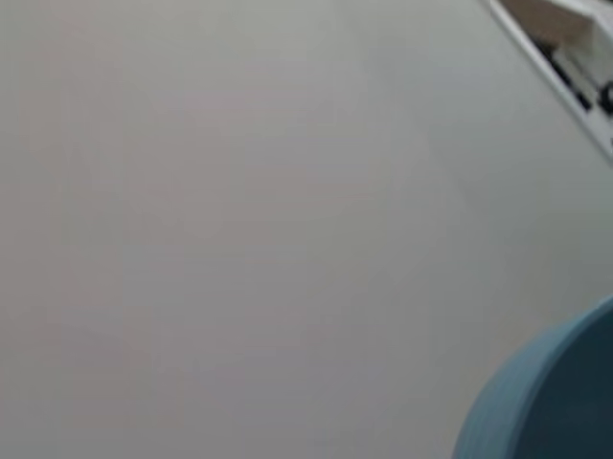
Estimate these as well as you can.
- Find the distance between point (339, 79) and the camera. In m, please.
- 0.652 meters
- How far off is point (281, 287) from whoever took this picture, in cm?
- 45.9 centimeters
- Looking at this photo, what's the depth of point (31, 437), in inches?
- 12.7 inches
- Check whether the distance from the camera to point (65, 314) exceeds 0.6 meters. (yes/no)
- no
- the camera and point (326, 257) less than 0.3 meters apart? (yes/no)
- no
